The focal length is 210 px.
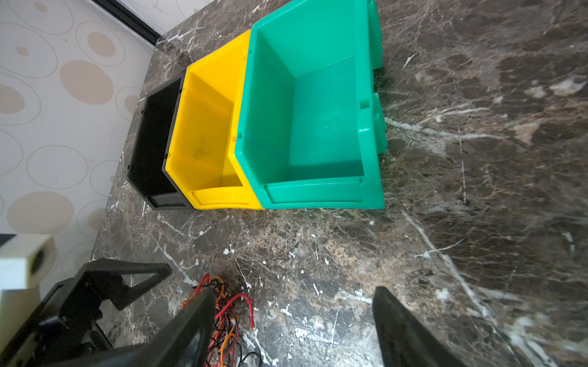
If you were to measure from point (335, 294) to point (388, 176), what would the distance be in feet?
0.374

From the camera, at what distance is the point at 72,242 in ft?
1.802

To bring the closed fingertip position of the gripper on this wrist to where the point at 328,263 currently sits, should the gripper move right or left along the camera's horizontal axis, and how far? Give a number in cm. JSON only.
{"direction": "right", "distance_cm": 3.5}

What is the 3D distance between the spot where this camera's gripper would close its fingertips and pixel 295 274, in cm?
12.9

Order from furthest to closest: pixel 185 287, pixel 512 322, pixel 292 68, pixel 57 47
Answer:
pixel 57 47, pixel 185 287, pixel 292 68, pixel 512 322

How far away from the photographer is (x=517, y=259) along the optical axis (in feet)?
0.446

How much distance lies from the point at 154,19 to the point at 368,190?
2.651ft

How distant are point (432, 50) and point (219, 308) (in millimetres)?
350

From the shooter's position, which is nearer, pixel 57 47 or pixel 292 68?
pixel 292 68

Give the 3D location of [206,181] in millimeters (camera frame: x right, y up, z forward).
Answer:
(-122, 0, 285)

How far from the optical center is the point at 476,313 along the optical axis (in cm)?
14.1

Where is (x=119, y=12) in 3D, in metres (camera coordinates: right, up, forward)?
(-0.499, 0.454, 0.586)

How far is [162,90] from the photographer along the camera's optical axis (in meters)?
0.323

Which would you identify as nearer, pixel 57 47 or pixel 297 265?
pixel 297 265

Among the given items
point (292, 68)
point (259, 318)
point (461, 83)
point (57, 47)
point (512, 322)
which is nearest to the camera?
point (512, 322)

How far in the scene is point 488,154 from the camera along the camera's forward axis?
0.511 ft

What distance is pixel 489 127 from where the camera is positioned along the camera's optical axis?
0.521 ft

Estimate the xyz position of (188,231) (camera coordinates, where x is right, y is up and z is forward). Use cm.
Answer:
(-17.1, -7.6, 33.2)

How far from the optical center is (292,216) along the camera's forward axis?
0.771 ft

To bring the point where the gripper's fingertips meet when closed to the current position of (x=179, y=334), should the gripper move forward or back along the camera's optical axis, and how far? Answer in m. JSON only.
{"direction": "back", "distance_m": 0.027}

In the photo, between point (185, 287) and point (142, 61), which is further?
point (142, 61)

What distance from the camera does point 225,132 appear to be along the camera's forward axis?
31.9cm

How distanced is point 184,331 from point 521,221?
0.205m

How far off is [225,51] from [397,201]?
0.246 metres

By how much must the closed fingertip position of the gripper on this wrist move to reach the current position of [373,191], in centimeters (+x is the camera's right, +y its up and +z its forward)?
(6.1, 4.4, 5.9)

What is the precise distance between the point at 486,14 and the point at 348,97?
0.127m

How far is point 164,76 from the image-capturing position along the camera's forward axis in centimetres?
53.1
